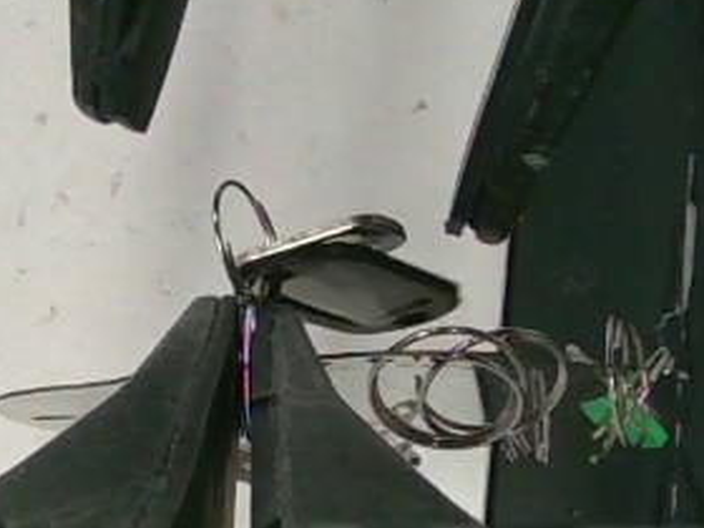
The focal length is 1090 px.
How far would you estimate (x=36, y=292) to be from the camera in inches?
16.83

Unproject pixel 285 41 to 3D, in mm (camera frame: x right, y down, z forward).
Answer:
(-28, -90, 435)

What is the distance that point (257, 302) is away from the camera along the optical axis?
144 millimetres

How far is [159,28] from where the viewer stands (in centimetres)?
14.2

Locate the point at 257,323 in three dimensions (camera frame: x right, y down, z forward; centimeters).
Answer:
(-1.2, 0.7, 13.6)

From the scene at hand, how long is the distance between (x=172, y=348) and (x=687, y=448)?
302mm

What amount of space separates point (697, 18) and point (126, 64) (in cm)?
32.5

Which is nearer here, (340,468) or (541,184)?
(340,468)

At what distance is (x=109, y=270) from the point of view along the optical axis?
0.426 meters

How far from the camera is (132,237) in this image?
42.7 cm

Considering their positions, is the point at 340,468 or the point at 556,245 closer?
the point at 340,468

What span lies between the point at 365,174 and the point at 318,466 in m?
0.335

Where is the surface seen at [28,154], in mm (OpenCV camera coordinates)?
(-134, -45, 439)

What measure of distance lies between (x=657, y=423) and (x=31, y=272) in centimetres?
24.3

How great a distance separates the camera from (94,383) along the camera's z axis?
41.7 centimetres

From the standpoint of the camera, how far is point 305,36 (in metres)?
0.435

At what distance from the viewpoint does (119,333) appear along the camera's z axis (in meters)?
0.420

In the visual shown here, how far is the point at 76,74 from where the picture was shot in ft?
0.451

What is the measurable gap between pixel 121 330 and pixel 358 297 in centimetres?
28.8

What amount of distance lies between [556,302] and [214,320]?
284 millimetres
